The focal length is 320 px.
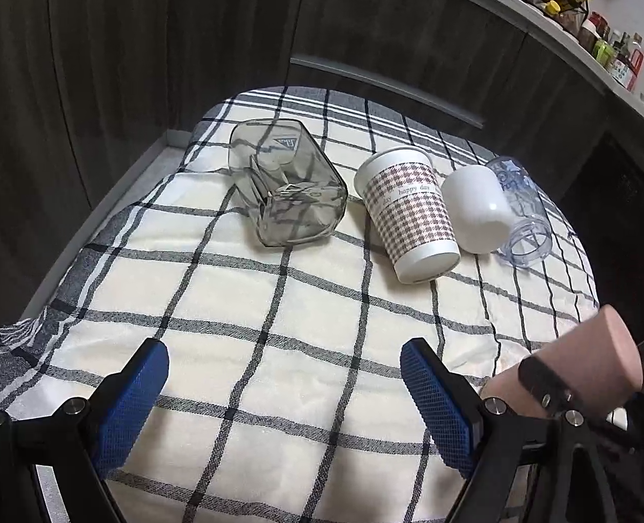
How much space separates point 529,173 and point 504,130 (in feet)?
0.631

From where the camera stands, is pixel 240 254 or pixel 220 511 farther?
pixel 240 254

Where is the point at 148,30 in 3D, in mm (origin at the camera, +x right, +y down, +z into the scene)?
(-433, -611, 565)

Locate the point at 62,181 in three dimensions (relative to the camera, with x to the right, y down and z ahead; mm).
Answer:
(-551, -174, 490)

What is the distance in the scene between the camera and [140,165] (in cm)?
82.6

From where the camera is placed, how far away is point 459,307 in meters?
0.241

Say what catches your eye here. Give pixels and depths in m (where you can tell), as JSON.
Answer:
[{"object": "clear plastic cup", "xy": [524, 226]}, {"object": "houndstooth paper cup", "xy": [411, 211], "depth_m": 0.216}, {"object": "white cup", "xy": [478, 211], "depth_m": 0.250}, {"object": "clear square glass", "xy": [288, 190]}, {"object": "cloth", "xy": [237, 318], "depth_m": 0.186}]

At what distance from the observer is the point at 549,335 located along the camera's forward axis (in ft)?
0.824

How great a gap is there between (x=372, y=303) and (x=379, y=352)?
37 mm

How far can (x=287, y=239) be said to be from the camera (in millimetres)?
222

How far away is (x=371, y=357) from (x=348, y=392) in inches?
1.15

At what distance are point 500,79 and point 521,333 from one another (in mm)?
777

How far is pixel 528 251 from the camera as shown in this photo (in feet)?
0.971

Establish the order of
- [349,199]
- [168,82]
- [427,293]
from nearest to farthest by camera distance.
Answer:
[427,293]
[349,199]
[168,82]

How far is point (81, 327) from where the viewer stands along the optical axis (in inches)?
5.84

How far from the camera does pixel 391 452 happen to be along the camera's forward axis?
15.7cm

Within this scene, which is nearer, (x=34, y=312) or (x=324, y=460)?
(x=324, y=460)

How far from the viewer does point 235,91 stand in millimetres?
814
